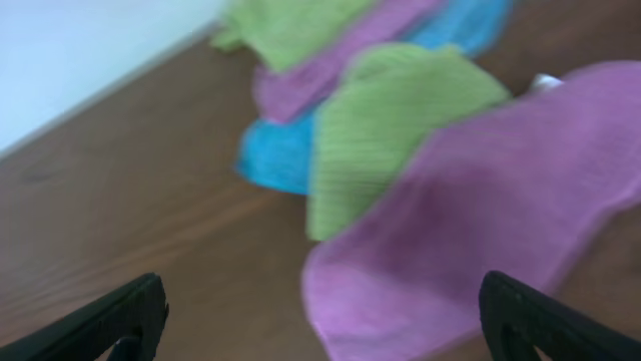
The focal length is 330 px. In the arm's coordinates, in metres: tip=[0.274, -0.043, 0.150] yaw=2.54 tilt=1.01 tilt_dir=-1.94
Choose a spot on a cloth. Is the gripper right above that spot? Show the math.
Cloth: at (413, 88)
Going straight down, the gripper lands at: (393, 339)
Gap right in the picture ≈ 0.040 m
Gap up in the picture ≈ 0.132 m
Picture right, in the arm's axes = (cos(yaw), sin(yaw)) = (cos(2.54), sin(2.54)) = (-0.824, 0.566)
Picture up, in the arm's axes = (-sin(yaw), cos(yaw)) = (-0.566, -0.824)
Move = gap right * picture right + gap up * picture up = 0.040 * (-0.824, 0.566) + 0.132 * (-0.566, -0.824) = (-0.108, -0.086) m
Target = tip + move = (0.274, -0.043) + (-0.108, -0.086) = (0.166, -0.129) m
Distance to move = sqrt((-0.108)^2 + (-0.086)^2) = 0.138 m
Lined up (within 0.02 m)? 0.138 >= 0.02, so no
